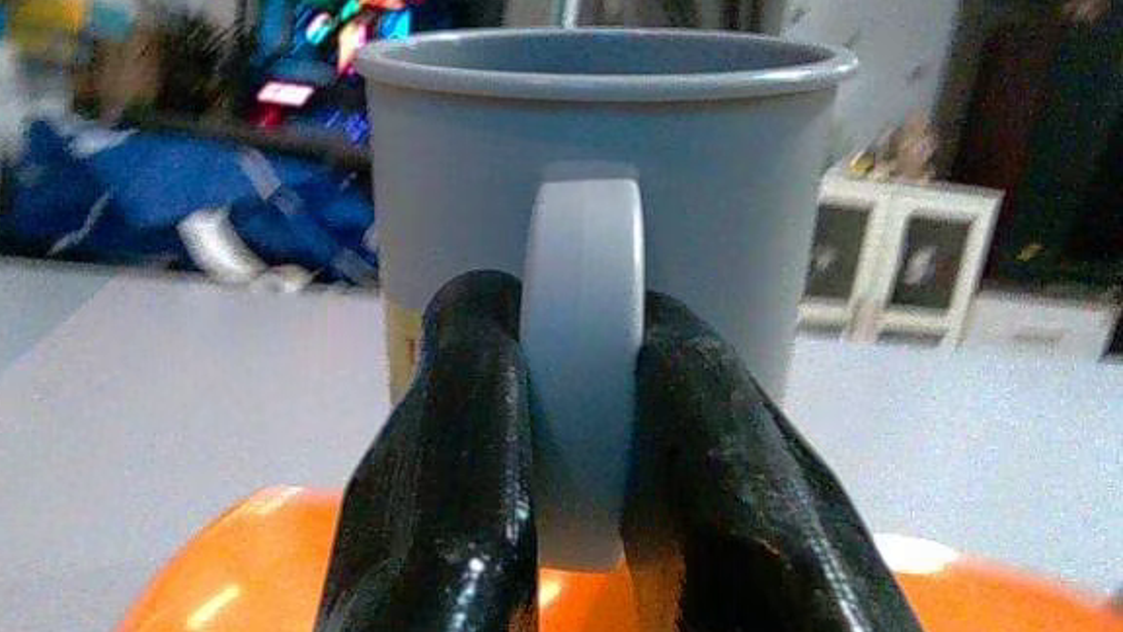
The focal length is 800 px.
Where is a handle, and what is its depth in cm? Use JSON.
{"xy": [583, 291], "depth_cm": 8.0}
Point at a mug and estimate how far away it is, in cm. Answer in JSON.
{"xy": [597, 164], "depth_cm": 9.9}
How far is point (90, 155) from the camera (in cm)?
81.9
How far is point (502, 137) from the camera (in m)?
0.101
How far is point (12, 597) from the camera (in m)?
0.295
